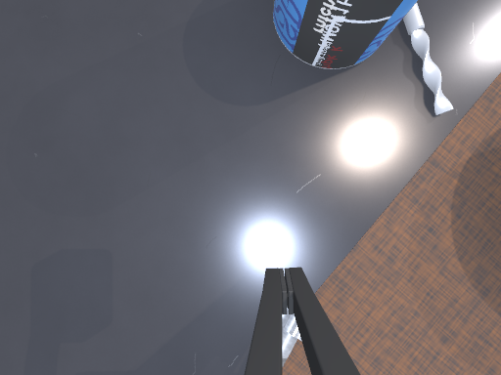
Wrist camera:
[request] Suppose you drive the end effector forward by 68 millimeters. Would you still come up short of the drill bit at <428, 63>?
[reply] No
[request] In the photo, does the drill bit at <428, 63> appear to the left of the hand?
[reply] No
